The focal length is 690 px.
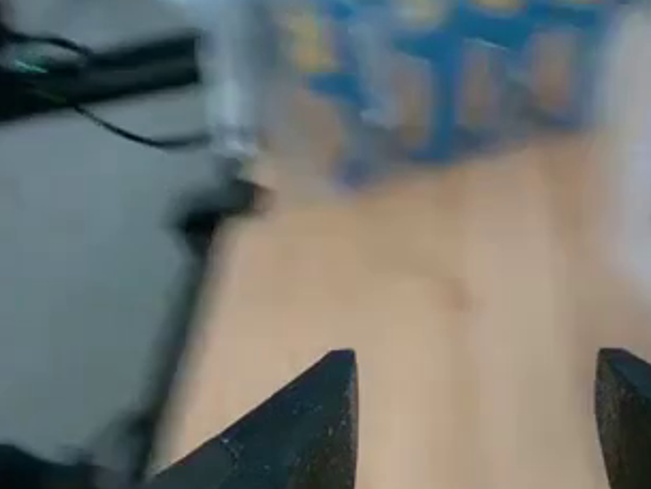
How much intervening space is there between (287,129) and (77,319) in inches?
56.81

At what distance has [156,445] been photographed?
0.336 m

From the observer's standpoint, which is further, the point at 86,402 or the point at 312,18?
the point at 86,402

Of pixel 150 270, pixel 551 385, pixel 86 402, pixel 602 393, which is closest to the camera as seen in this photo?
pixel 602 393

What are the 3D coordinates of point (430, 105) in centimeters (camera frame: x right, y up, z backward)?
(6.1, 8.0, -39.5)

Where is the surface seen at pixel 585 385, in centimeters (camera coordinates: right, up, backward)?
(11.3, -6.1, -28.6)

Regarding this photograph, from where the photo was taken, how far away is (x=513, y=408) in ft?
0.948

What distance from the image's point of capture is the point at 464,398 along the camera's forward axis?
0.301m

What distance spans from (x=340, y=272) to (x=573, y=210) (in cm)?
13.2

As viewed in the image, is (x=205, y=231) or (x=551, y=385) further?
(x=205, y=231)

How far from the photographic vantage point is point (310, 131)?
15.97 inches

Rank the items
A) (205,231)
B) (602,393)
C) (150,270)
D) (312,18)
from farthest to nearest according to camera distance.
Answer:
(150,270) → (205,231) → (312,18) → (602,393)

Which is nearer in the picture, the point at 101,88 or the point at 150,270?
the point at 101,88

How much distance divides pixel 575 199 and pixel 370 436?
0.568ft

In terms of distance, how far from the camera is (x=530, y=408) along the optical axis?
28.6cm

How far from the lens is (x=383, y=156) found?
0.421 m

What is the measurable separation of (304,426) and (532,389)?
23.9 cm

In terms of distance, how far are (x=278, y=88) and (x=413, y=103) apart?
0.250 feet

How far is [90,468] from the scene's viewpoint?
30.3cm

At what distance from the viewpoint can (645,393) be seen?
0.082m

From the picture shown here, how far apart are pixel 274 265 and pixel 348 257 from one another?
0.145ft

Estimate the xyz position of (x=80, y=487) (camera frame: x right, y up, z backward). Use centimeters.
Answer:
(-9.7, -9.8, -29.2)

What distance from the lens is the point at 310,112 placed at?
15.55 inches
